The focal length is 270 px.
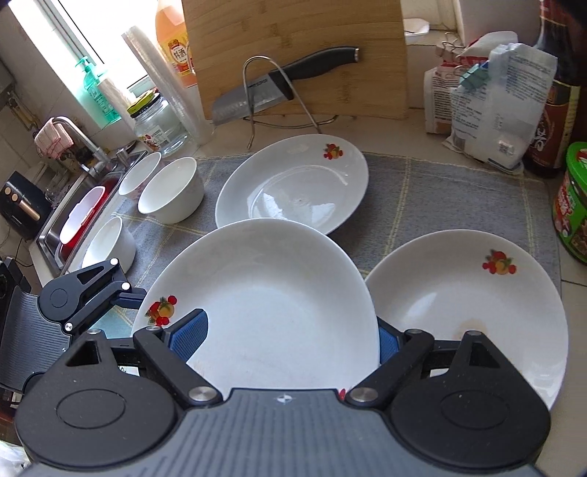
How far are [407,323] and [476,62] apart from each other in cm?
29.3

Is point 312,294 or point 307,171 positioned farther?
point 307,171

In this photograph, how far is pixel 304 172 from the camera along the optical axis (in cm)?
32.7

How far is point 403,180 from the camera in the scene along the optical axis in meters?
0.27

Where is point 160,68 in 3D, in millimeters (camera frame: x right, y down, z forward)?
(-220, -320, 371)

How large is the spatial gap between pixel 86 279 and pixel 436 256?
29.3 cm

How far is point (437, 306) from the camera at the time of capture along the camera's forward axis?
192mm

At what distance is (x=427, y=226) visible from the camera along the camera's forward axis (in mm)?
233

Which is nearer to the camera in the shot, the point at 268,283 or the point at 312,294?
the point at 312,294

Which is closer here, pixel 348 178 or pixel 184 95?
pixel 348 178

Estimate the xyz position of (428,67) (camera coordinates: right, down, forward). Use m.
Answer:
(0.188, -0.237, 0.261)

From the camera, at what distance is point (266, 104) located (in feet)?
1.13

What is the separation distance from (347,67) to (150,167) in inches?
15.44

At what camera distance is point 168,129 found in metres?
0.51

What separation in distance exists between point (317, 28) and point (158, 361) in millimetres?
342

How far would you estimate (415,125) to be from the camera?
0.32 meters

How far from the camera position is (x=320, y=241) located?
144 mm

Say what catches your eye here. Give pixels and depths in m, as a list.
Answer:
- mat (422, 191): 0.255 m
